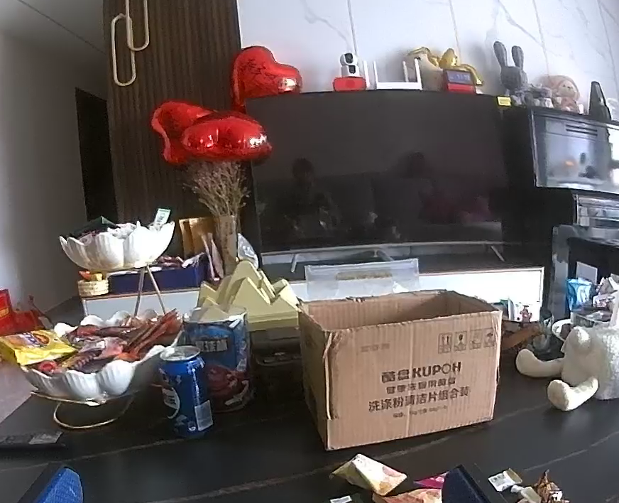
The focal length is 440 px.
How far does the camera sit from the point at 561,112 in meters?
1.743

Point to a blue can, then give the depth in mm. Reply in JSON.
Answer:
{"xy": [186, 393], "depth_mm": 512}

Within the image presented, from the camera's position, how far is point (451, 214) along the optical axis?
6.408ft

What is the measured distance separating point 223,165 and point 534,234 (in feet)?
4.603

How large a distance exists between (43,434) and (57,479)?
22.08 inches

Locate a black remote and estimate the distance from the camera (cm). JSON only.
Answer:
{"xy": [23, 442], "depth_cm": 47.4}

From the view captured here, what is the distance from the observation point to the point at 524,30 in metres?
1.961

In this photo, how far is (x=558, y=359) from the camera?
63.8 cm

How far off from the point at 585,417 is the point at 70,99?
433.0cm

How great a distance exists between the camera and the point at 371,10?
1.935 m

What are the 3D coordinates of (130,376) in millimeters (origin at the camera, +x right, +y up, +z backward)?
(-236, -159, -521)

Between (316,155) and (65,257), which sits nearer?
(316,155)

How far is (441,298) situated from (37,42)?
3691 millimetres

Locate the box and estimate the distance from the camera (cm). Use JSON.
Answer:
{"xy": [402, 368], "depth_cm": 47.1}

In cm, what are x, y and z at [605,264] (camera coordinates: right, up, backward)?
(148.1, 1.9, -182.1)

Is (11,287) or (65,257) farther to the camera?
(65,257)

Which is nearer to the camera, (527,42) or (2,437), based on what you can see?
(2,437)

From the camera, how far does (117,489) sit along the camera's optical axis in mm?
406

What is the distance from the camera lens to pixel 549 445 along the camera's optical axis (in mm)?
447

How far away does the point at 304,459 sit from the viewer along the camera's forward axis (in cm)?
46.9
